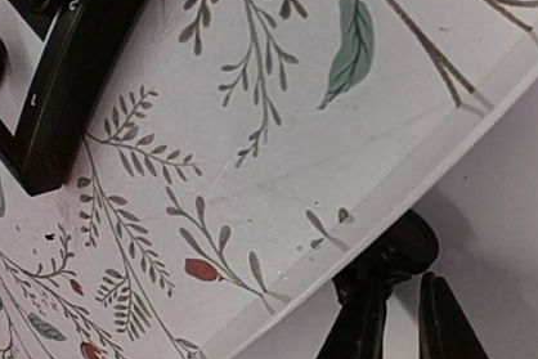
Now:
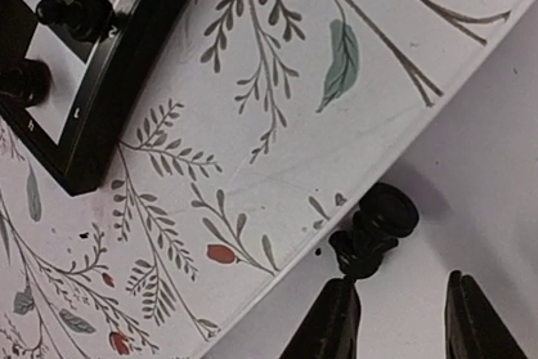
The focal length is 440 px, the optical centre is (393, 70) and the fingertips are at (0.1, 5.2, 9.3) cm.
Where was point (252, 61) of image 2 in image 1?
[241, 42]
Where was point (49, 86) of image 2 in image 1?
[5, 68]
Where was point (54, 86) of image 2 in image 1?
[10, 68]
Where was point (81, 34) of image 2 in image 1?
[37, 5]
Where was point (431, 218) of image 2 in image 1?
[452, 245]
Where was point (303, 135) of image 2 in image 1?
[301, 136]
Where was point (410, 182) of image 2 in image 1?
[430, 202]
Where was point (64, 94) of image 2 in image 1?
[21, 77]
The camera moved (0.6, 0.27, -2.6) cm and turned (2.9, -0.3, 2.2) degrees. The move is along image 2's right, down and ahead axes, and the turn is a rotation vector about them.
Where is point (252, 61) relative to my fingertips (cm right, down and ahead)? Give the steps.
In image 1: (241, 42)
Lens distortion: small
Corrected for the turn = (241, 42) rotated by (-2.9, 0.3, -2.2) degrees = (243, 70)
Disparity in x = 243 - 252 = -9 px, too small to triangulate
Depth by eye ~ 13.3 cm
Right of the camera = (x - centre x) * depth / focal length = (252 - 393) * 13.3 / 440 = -4.3 cm
Down from the camera = (y - centre y) * depth / focal length = (61 - 70) * 13.3 / 440 = -0.3 cm
Offset = (right, down, depth) - fingertips = (-4.3, -0.3, 13.3) - (0.1, 5.2, 9.3) = (-4.4, -5.5, 4.0) cm
Would the fingertips close on that exact spot? no
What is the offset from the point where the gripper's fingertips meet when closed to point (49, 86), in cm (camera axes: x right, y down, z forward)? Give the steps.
In image 1: (5, 68)
Lens distortion: too large to triangulate
Depth by eye ~ 12.3 cm
Right of the camera ~ -12.2 cm
Down from the camera ~ 0.6 cm
Offset = (right, down, depth) - fingertips = (-12.2, 0.6, 12.3) - (0.1, 5.2, 9.3) = (-12.3, -4.6, 3.0) cm
Would the fingertips close on that exact spot? no
